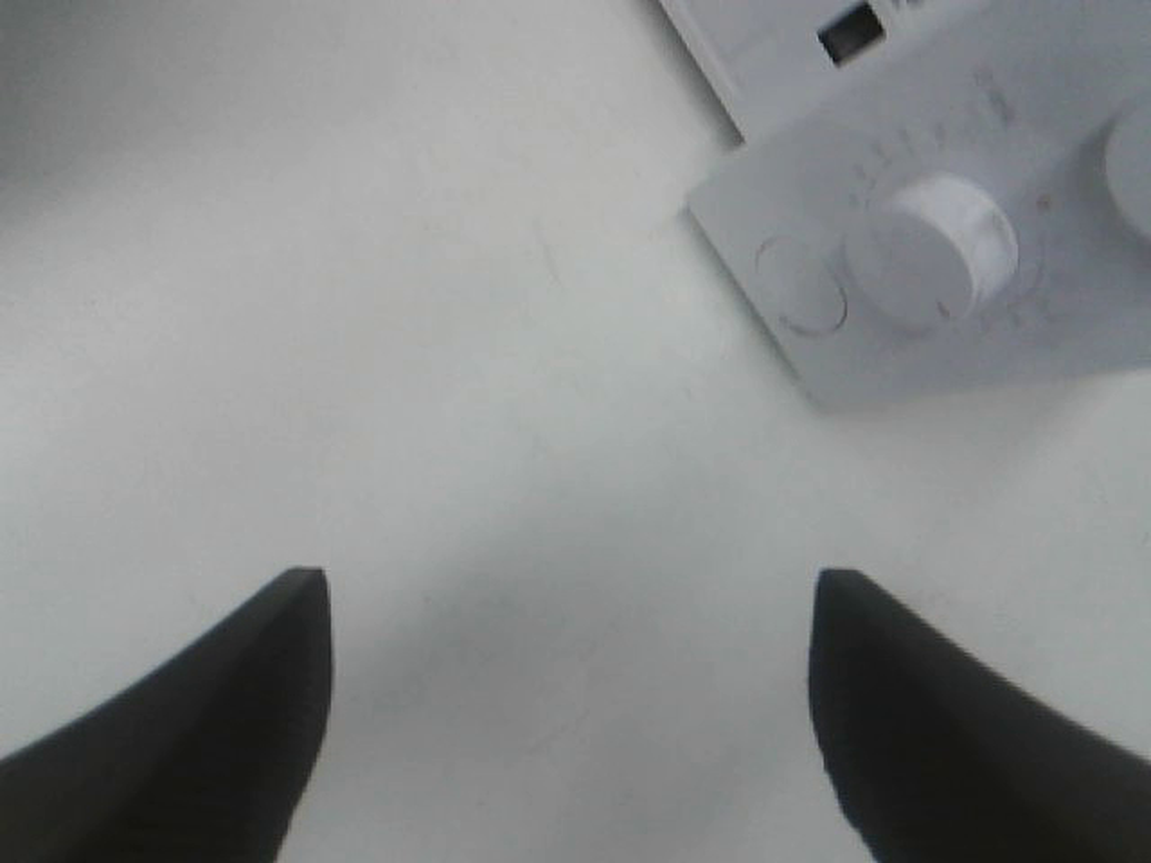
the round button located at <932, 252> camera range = 213 millimeters
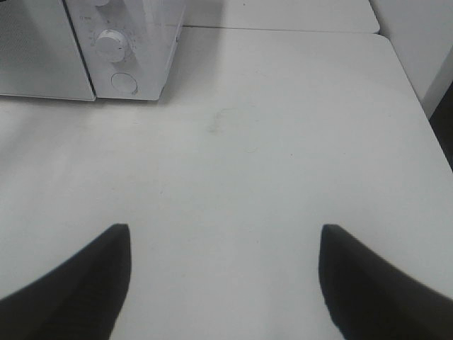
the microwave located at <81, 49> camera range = 469 millimeters
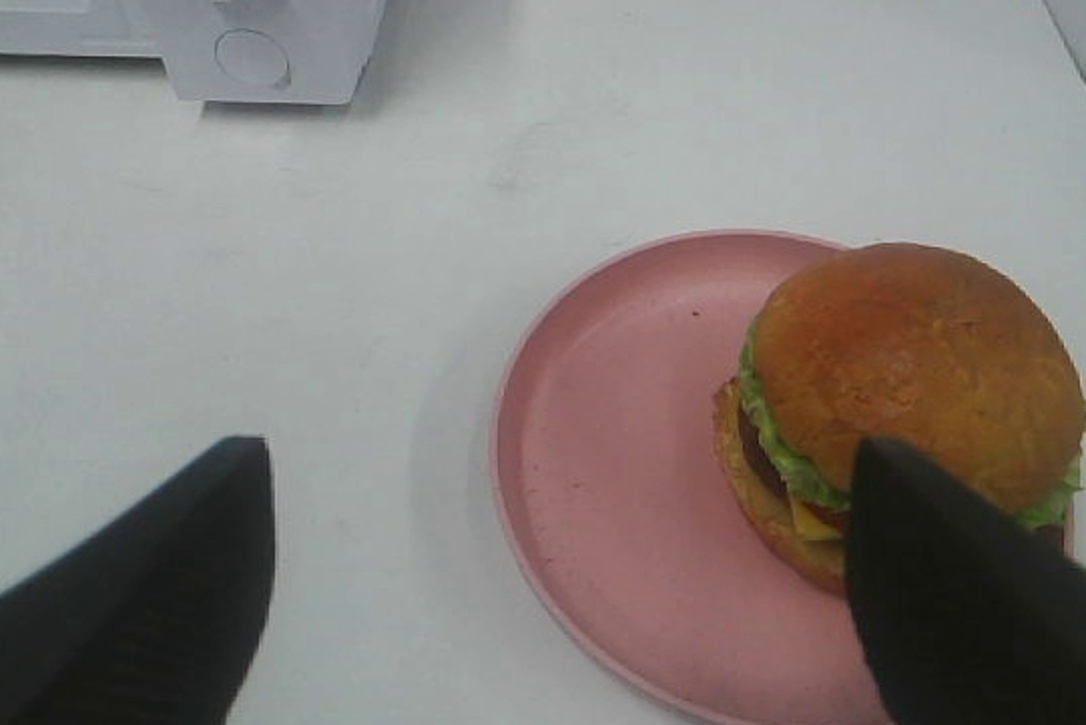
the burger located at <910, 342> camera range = 312 millimeters
